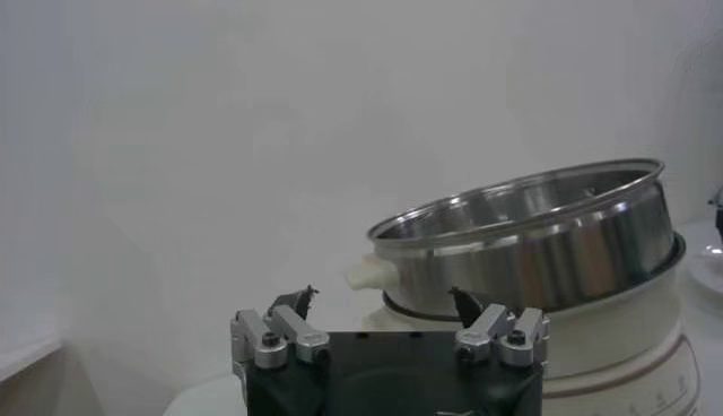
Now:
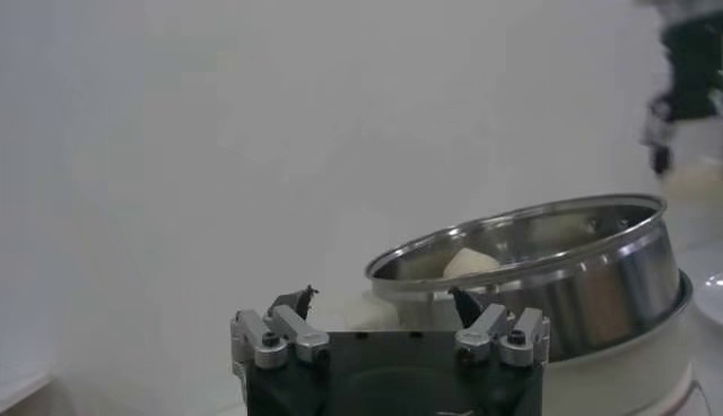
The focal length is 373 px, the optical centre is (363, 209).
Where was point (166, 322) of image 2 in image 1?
[172, 290]
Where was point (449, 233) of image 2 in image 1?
[450, 202]
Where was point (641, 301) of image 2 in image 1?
[634, 256]
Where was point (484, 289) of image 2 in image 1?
[481, 245]
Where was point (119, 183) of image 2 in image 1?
[123, 153]
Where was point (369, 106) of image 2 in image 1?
[372, 77]
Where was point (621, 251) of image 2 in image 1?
[617, 207]
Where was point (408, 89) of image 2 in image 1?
[411, 60]
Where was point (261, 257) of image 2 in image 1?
[264, 227]
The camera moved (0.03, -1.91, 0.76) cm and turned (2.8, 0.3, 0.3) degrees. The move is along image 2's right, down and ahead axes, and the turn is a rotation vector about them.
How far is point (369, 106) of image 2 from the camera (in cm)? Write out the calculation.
In image 1: (372, 77)
Lens distortion: small
Corrected for the turn = (372, 77) rotated by (-2.8, -0.3, -0.3) degrees = (369, 97)
Disparity in y = 97 - 106 = -9 px, too small to triangulate
Depth ≈ 68.6 cm
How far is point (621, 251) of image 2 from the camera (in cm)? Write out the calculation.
In image 1: (617, 207)
Lens distortion: small
Corrected for the turn = (617, 207) rotated by (-2.8, -0.3, -0.3) degrees = (614, 224)
Disparity in y = 224 - 251 = -27 px
Pixels from centre = 224 - 209 = 15 px
Depth = (focal length · move down - pixels from centre · move ahead) / disparity = (373 · (-1.91) - 15 · 0.76) / (-27) = (-712.43 - 11.4) / (-27) = -723.83 / (-27) = 26.8 cm
